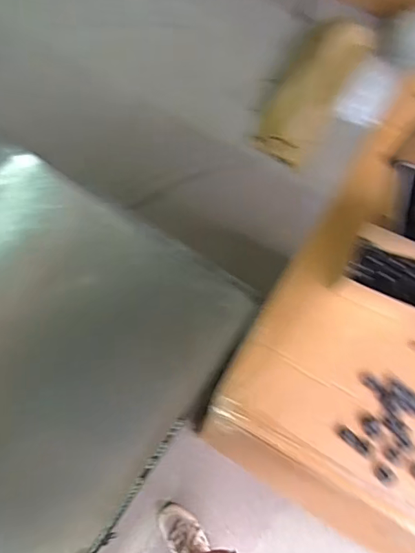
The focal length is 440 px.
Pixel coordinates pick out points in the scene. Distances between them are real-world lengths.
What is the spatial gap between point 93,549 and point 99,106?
157.5 centimetres

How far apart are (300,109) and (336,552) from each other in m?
1.488

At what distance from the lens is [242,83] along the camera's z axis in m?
1.719

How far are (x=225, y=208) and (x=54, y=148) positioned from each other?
2.318 ft

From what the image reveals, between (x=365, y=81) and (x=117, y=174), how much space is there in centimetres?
98.4

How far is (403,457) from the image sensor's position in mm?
533

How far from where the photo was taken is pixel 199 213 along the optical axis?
178.5 centimetres

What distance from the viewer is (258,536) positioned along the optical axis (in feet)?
4.089

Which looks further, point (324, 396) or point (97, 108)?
point (97, 108)

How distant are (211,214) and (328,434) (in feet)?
4.360

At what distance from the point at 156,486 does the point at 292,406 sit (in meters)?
0.876

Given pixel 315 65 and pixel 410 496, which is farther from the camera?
pixel 315 65

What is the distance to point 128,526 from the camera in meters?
1.219

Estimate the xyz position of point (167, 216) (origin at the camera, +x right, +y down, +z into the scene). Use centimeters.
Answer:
(-16.4, -24.3, 179.2)

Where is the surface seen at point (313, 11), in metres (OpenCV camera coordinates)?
(0.440, -1.104, 1.833)

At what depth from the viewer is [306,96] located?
1695 mm

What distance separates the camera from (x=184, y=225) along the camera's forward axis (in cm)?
179.8

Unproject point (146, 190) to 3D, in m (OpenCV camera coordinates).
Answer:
(-0.246, -0.347, 1.771)

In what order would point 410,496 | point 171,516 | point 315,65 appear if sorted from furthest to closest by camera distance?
point 315,65 > point 171,516 > point 410,496

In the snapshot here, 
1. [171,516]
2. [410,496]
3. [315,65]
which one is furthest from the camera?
[315,65]

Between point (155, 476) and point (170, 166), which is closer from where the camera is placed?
point (155, 476)

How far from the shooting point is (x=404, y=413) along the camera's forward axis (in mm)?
554

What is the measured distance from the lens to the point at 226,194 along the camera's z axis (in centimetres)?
175.4
